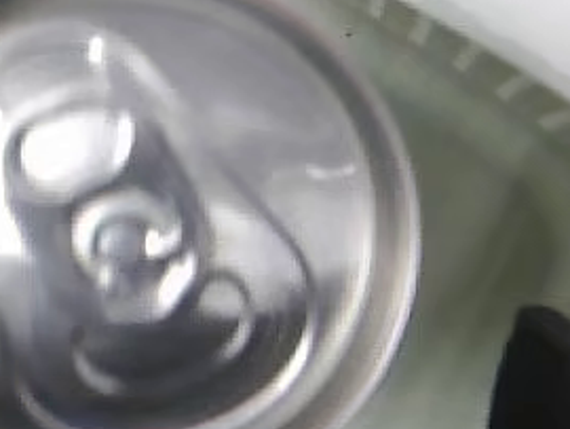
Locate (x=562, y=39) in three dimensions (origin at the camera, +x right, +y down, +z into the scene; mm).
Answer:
(63, -40, 242)

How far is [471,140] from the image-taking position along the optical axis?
25.3 centimetres

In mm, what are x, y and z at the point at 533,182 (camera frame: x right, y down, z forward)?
(59, -8, 253)

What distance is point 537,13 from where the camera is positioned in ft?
0.793

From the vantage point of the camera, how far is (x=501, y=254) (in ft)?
0.849

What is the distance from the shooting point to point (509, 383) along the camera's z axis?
117 mm

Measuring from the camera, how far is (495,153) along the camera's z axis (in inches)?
9.97

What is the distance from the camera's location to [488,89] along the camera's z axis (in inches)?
9.75

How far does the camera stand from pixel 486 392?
27.0cm

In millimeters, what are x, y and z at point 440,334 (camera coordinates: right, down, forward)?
(39, 30, 267)

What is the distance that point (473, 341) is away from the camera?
0.266 metres

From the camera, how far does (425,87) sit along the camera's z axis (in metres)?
0.251
